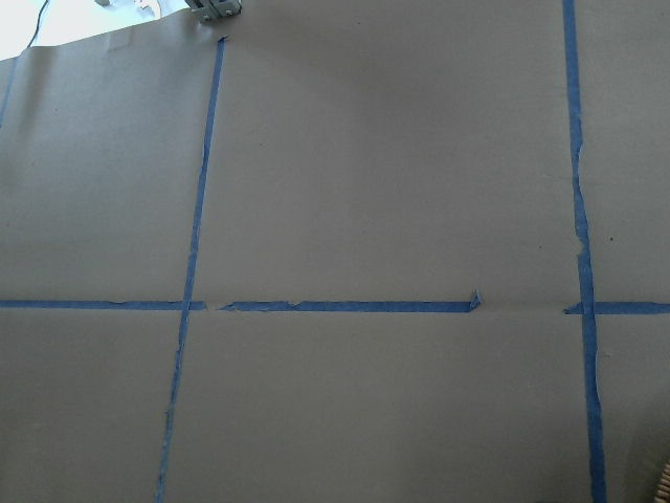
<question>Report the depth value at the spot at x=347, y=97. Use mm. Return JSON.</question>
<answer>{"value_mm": 527}</answer>
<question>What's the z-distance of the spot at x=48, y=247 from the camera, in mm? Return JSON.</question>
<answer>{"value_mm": 631}</answer>
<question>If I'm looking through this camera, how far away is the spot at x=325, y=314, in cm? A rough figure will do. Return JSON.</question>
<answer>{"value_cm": 47}</answer>
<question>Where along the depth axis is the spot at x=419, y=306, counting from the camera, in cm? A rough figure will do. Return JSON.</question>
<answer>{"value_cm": 44}</answer>
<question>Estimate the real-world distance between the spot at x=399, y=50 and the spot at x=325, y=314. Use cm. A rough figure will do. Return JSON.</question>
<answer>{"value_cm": 29}</answer>
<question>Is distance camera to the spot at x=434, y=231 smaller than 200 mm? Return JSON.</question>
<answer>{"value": false}</answer>
